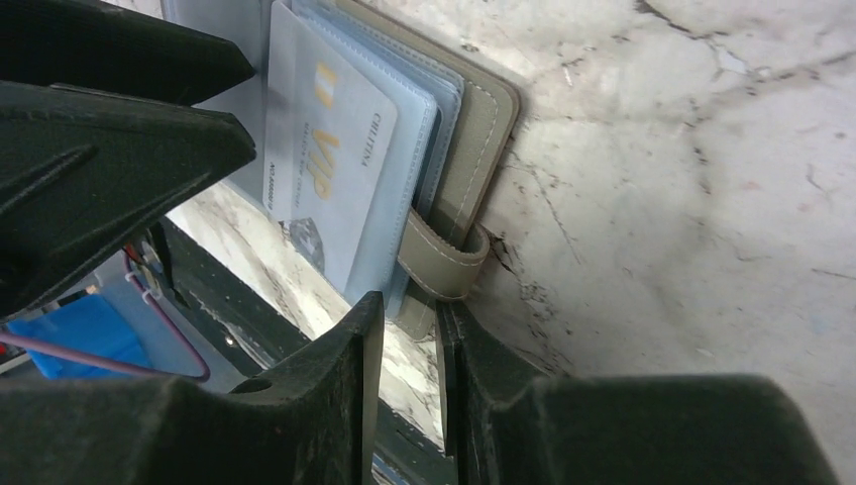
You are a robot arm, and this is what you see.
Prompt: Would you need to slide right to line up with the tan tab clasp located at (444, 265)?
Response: yes

